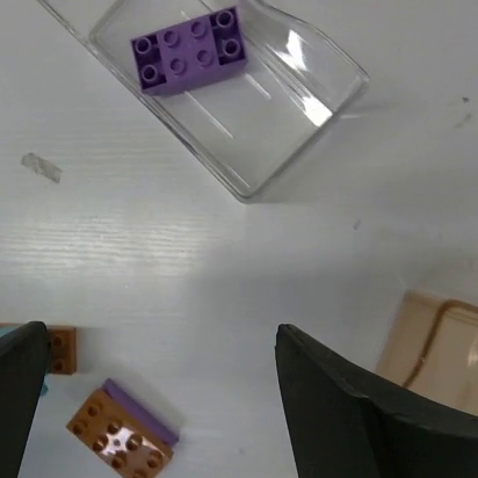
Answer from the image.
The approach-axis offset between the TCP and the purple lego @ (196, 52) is 17.8 cm.
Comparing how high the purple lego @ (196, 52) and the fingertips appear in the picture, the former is higher.
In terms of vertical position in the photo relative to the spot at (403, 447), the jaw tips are further up.
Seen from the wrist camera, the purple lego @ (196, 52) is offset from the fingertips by 1.5 cm to the right.
